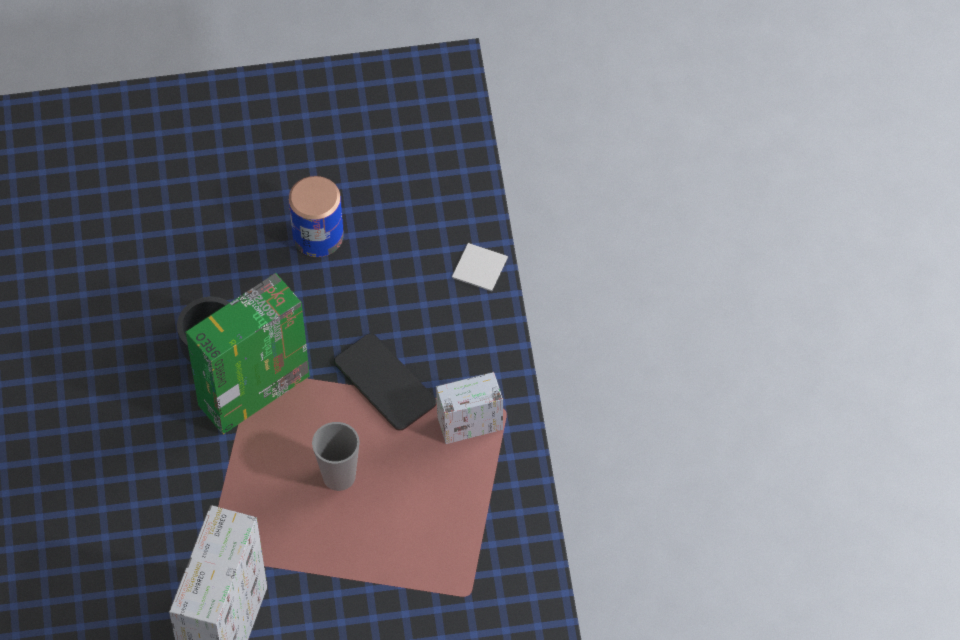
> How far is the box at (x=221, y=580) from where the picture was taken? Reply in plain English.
Looking through the camera, the box at (x=221, y=580) is about 14.1 ft away.
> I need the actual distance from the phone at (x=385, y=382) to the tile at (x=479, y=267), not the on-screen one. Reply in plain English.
The direct distance between the phone at (x=385, y=382) and the tile at (x=479, y=267) works out to 0.8 ft.
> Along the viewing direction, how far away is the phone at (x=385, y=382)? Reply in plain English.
The image puts the phone at (x=385, y=382) at a depth of 15.3 ft.
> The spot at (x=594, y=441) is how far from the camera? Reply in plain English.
In camera coordinates, the spot at (x=594, y=441) has a depth of 17.5 ft.
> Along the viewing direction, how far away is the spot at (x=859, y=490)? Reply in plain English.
The spot at (x=859, y=490) lies at roughly 17.3 ft from the camera.
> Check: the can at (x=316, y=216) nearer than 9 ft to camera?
No.
